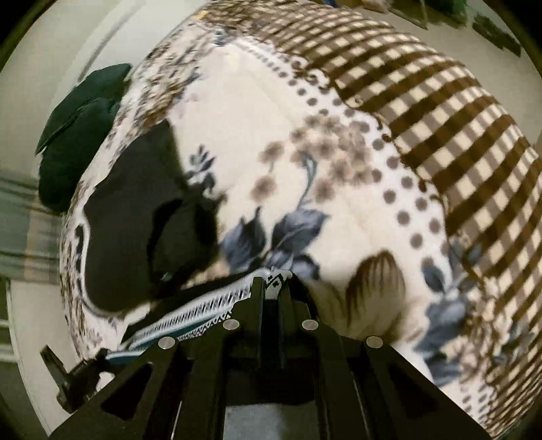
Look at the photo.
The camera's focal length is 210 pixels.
please estimate depth for the point at (327, 388) -> 4.5 centimetres.
the camera and the point at (150, 159) less than 55 centimetres apart? -> Yes.
The point at (178, 149) or the point at (436, 223), which one's closer? -> The point at (436, 223).
Would you say the point at (222, 207) is behind the point at (419, 334), depth-wise, from the camera's view? -> Yes.
Tell me how far into the scene the point at (321, 338) sits, measured from the camera. -> 6.7 centimetres.
So how far is the point at (419, 334) from the point at (222, 207)? -> 22.2 centimetres.
